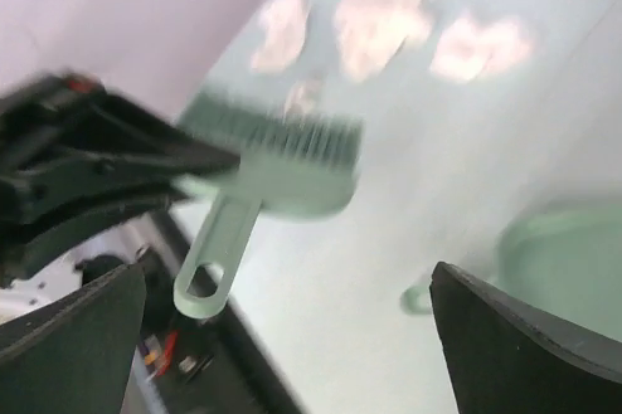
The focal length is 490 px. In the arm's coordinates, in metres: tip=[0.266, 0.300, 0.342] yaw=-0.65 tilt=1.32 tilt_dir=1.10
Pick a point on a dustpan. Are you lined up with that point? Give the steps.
Dustpan: at (582, 258)
Where the gripper would land, going straight down: (524, 358)
Error right in the image ≈ 0.057 m
Error up in the image ≈ 0.077 m
Image right, in the arm's axes = (cos(yaw), sin(yaw)) = (cos(-0.65), sin(-0.65)) = (0.796, -0.605)
Image up, in the arm's axes = (-sin(yaw), cos(yaw)) = (0.605, 0.796)
Move = error right × image right + error up × image up = 0.057 × (0.796, -0.605) + 0.077 × (0.605, 0.796) = (0.092, 0.027) m
Target = tip + move = (0.266, 0.300) + (0.092, 0.027) = (0.358, 0.327) m
Distance to move = √(0.092² + 0.027²) = 0.096 m
Lined up (within 0.02 m)? 0.096 ≥ 0.02, so no
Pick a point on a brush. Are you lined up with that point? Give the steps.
Brush: at (280, 164)
Where the gripper would land, going straight down: (524, 358)
Error right in the image ≈ -0.061 m
Error up in the image ≈ 0.089 m
Image right, in the arm's axes = (cos(yaw), sin(yaw)) = (cos(-0.65), sin(-0.65)) = (0.796, -0.605)
Image up, in the arm's axes = (-sin(yaw), cos(yaw)) = (0.605, 0.796)
Move = error right × image right + error up × image up = -0.061 × (0.796, -0.605) + 0.089 × (0.605, 0.796) = (0.005, 0.108) m
Target = tip + move = (0.266, 0.300) + (0.005, 0.108) = (0.271, 0.408) m
Distance to move = √(0.005² + 0.108²) = 0.108 m
Lined up (within 0.02 m)? 0.108 ≥ 0.02, so no
